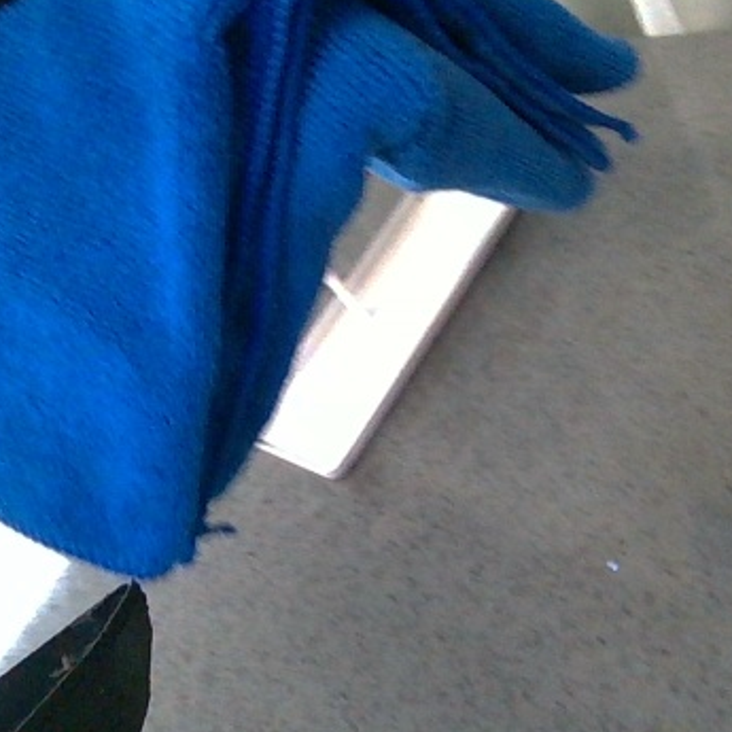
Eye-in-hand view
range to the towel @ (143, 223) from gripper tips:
9.8 cm
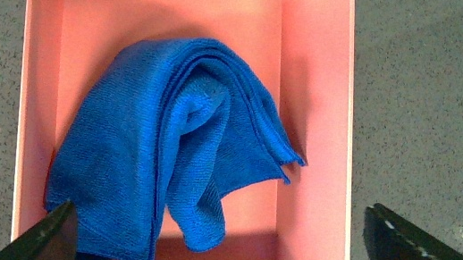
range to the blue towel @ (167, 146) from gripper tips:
17.0 cm
